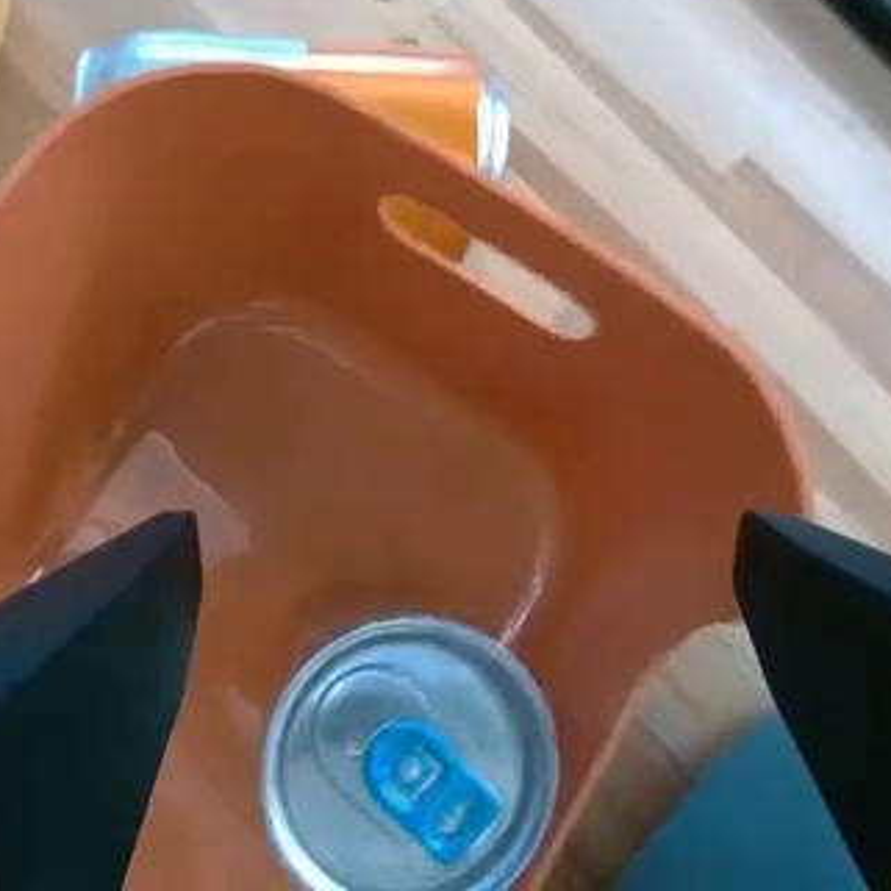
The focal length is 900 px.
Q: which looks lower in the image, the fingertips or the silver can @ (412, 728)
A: the silver can @ (412, 728)
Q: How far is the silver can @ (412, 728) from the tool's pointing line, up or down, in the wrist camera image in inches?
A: down by 2.2 inches
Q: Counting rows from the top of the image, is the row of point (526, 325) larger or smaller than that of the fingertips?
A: smaller
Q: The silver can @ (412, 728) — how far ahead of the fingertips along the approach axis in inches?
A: 1.2 inches
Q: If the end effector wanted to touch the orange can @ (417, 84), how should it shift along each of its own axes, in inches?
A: left by 0.2 inches, up by 1.9 inches, forward by 7.0 inches
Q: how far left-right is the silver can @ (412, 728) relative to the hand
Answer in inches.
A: left by 0.3 inches
